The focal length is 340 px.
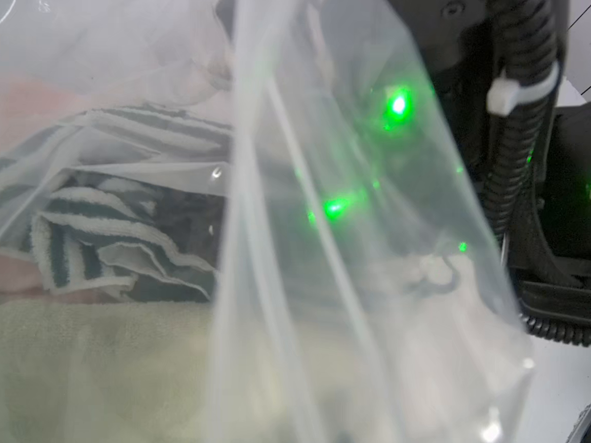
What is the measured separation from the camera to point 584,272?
114 mm

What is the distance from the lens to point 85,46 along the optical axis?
33.2 cm

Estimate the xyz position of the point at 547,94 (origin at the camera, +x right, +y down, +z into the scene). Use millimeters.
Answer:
(65, -30, 87)

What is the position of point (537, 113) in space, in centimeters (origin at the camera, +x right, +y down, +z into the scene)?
(6.4, -2.6, 9.0)

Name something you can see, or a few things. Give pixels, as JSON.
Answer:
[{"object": "vacuum bag", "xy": [345, 344]}]

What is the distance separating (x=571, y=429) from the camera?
0.993 feet

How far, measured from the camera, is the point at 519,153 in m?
0.098

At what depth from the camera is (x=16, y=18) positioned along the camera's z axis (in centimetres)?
32.9

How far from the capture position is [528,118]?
0.090 metres

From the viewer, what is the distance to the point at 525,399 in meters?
0.297

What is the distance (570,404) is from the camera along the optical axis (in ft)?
1.021
